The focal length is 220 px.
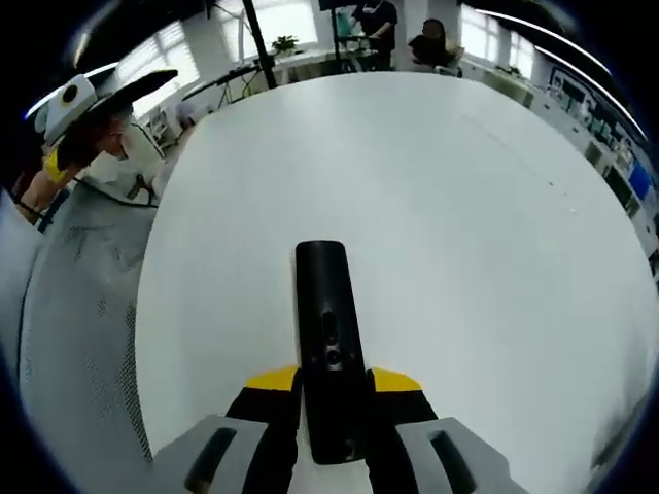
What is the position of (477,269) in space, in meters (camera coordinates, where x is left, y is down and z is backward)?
(-0.121, 0.006, -0.152)

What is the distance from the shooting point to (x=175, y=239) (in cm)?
21.5

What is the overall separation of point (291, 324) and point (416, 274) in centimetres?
10.0

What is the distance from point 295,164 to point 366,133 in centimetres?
11.7

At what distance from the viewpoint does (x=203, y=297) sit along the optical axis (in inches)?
6.70

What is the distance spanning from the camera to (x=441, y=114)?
0.989 ft

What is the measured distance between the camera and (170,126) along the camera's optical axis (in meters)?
2.213

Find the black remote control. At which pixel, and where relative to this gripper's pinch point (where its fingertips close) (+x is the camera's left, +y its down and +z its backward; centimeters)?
(330, 340), offset (1.2, -1.2, 1.1)

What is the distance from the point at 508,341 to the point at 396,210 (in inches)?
5.95

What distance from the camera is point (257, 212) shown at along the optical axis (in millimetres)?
212

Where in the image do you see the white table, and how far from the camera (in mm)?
[463,237], 168 mm

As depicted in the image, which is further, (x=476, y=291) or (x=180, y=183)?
(x=180, y=183)

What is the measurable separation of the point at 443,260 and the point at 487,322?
0.205 feet

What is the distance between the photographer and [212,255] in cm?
19.2

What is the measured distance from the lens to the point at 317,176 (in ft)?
0.751

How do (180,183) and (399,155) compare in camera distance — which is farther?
(180,183)

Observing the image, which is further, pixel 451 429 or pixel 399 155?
pixel 399 155

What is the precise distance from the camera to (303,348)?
4.68 inches

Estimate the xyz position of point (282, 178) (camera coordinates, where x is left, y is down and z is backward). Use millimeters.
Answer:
(56, -97, -236)
